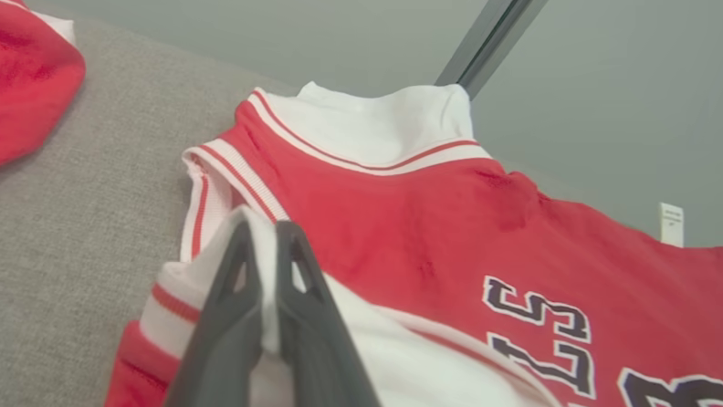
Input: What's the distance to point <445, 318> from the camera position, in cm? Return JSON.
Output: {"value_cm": 20.0}
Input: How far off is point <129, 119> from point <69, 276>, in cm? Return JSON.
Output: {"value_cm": 10.0}
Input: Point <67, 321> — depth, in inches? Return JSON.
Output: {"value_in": 5.1}
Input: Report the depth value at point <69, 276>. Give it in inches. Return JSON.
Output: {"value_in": 5.5}
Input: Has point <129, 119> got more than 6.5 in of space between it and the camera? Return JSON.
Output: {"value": true}
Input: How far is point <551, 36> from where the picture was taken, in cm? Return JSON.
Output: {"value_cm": 65.4}
